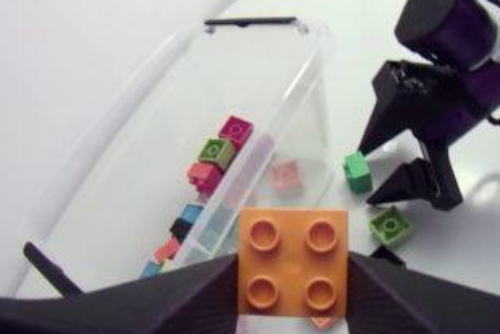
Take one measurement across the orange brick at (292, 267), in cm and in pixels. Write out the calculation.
Real size: about 3.1 cm
Edges: (292, 208), (292, 316)
Size in the image = 316 - 208 = 108 px
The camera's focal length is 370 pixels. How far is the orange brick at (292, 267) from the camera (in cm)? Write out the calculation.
Distance from the camera = focal length * real size / size in the image = 370 * 3.1 / 108 = 10.6 cm
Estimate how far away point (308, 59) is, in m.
0.267
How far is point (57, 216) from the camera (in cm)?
27.8
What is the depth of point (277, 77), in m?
0.368
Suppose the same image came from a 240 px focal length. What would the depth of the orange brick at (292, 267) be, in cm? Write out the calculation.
Distance from the camera = focal length * real size / size in the image = 240 * 3.1 / 108 = 6.9 cm
